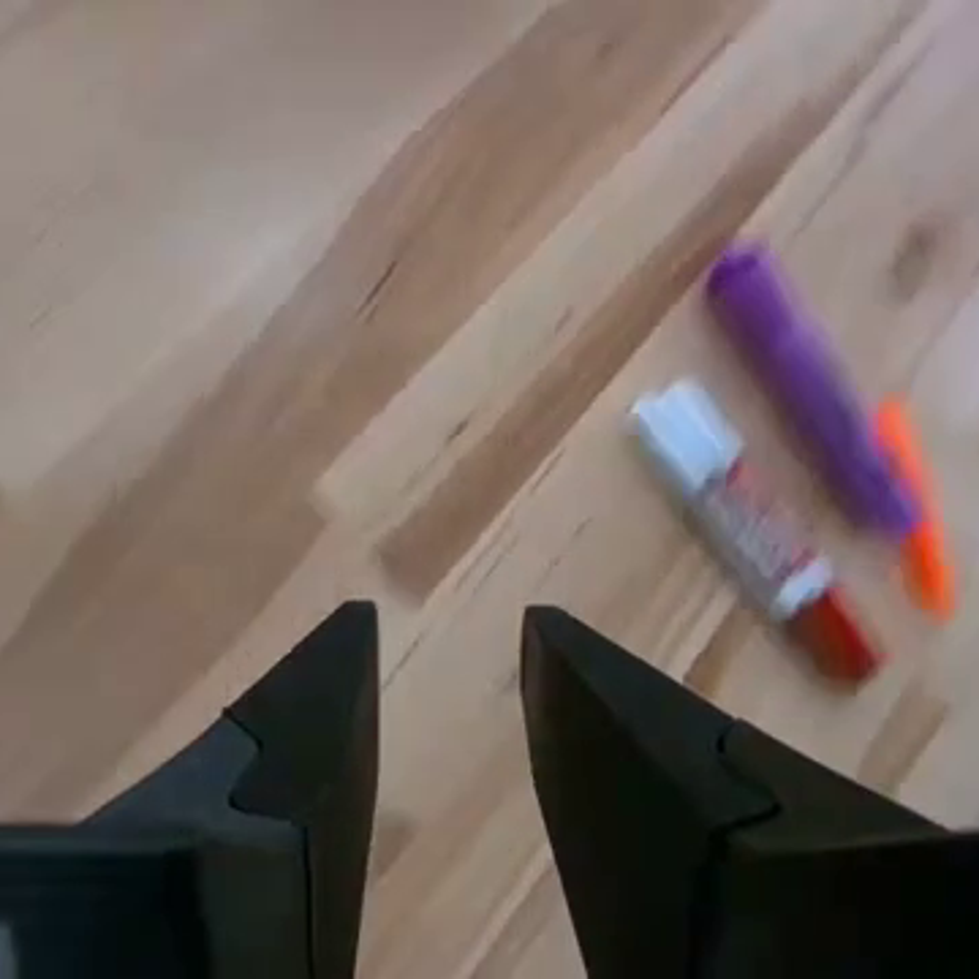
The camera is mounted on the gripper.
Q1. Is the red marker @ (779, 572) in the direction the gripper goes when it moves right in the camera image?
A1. Yes.

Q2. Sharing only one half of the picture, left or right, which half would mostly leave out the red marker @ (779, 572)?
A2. Left.

